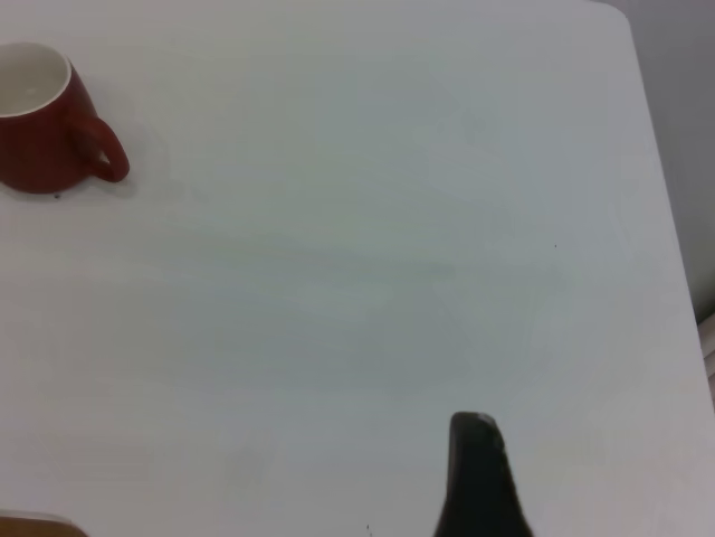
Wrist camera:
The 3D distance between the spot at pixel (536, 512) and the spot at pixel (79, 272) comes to 37.1 cm.
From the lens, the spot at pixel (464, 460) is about 10.6 cm away.
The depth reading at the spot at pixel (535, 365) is 50.6 cm.
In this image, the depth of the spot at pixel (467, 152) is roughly 60.7 cm.
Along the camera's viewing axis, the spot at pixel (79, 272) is 51.9 cm out.
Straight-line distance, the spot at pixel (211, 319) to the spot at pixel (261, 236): 8.2 cm.
